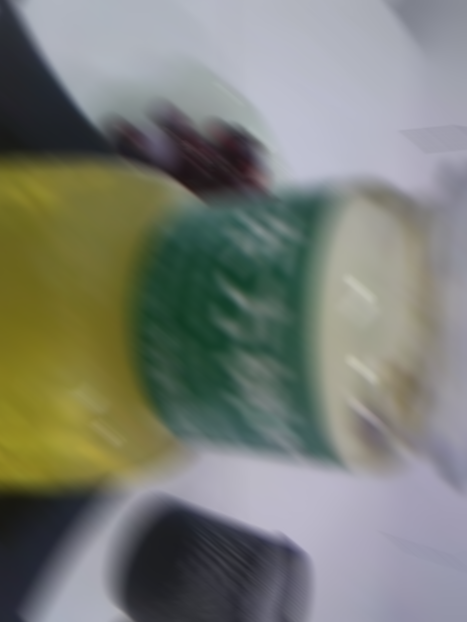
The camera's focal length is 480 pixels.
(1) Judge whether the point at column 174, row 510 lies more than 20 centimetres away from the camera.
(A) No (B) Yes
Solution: (B) Yes
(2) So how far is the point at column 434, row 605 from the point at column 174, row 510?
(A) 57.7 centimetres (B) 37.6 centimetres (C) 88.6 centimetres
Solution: (C) 88.6 centimetres
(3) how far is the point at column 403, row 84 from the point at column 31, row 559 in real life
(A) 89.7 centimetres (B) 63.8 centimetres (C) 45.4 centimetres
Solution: (A) 89.7 centimetres
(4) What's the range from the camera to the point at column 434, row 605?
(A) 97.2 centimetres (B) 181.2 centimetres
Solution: (A) 97.2 centimetres
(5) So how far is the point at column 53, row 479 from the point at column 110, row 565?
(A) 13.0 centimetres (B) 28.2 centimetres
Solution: (B) 28.2 centimetres
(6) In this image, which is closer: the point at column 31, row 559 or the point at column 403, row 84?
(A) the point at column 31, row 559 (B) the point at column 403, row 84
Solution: (A) the point at column 31, row 559
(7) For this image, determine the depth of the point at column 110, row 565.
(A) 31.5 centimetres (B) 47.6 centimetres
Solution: (A) 31.5 centimetres
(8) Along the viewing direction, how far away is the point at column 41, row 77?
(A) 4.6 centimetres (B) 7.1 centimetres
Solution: (B) 7.1 centimetres
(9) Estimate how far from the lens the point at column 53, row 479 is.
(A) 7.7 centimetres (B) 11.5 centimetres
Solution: (A) 7.7 centimetres
